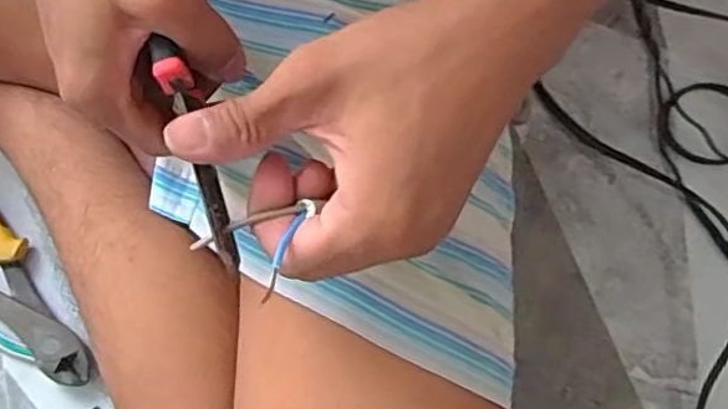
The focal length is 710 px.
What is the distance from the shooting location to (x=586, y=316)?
0.490 m

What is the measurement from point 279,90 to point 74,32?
0.082 m

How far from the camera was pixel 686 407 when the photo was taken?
1.604 feet

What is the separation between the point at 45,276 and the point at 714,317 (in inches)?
16.62

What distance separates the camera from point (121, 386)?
1.118 feet

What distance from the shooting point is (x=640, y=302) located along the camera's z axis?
49.9 centimetres

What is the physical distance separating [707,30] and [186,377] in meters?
0.437

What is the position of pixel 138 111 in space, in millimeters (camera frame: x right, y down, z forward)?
(-92, -38, 274)

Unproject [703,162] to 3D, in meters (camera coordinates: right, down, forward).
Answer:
(0.217, -0.031, 0.520)

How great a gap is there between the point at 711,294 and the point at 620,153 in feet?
0.332

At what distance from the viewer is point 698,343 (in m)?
0.497

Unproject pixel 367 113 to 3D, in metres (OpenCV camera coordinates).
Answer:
(0.000, -0.030, 0.236)

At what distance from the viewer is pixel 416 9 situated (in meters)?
0.245

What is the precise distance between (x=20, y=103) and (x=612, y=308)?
392 millimetres

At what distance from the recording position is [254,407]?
12.68 inches

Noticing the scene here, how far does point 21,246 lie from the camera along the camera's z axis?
16.81 inches

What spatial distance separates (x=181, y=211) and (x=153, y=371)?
0.278ft

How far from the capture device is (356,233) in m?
0.237
